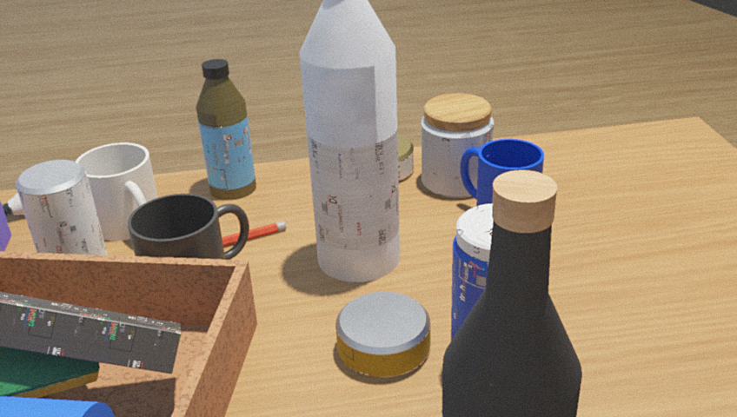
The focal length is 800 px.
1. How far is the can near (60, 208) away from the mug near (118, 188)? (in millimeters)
102 mm.
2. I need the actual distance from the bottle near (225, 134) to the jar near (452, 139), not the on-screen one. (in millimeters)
260 mm.
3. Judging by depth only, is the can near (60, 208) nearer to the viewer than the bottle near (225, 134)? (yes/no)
Yes.
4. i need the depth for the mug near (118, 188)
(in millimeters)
868 mm.
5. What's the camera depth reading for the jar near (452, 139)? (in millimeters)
904 mm.
